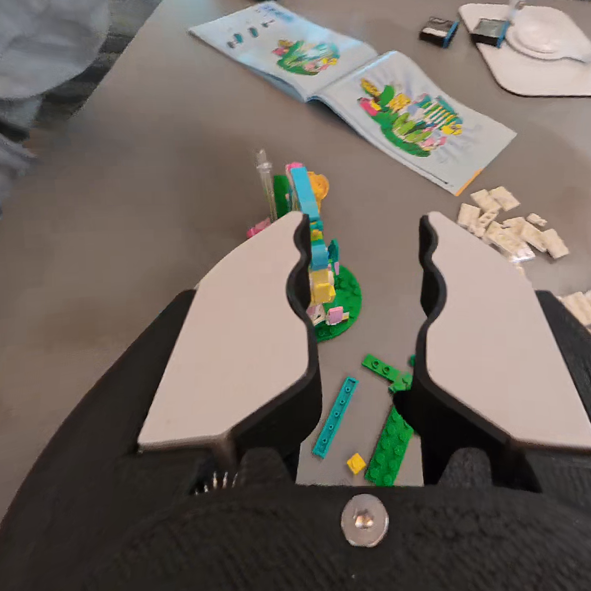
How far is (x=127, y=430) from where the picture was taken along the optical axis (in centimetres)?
7.4

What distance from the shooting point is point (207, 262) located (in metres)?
0.315

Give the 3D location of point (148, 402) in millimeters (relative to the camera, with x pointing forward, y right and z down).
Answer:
(77, -23, 17)

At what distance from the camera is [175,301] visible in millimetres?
98

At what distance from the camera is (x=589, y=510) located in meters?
0.052

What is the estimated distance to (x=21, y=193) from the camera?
14.08 inches

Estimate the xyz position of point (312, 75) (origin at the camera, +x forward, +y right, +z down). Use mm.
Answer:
(406, 22, -240)

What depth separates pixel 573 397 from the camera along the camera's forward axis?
6.4 centimetres

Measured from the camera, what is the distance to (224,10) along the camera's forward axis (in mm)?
500

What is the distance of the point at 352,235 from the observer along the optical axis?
319mm

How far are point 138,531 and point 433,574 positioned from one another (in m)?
0.036

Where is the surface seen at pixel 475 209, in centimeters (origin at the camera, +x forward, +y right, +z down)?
(31.9, 15.9, -7.7)

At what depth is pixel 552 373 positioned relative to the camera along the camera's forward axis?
0.224ft
